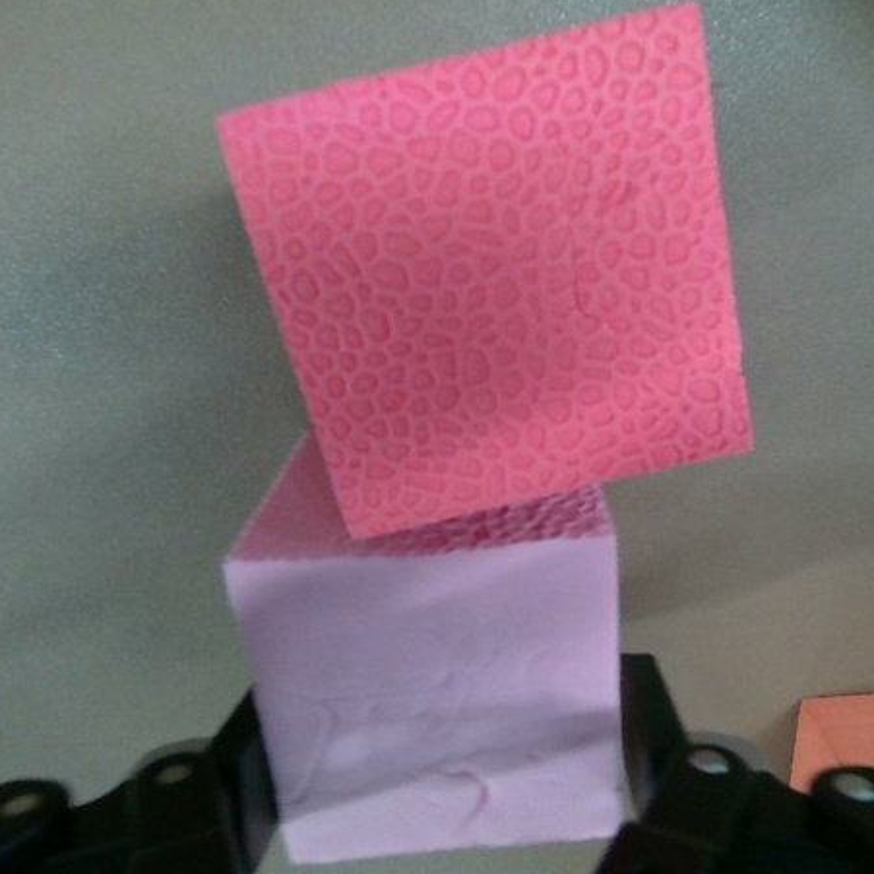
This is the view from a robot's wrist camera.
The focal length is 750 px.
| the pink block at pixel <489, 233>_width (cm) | 5.6 |
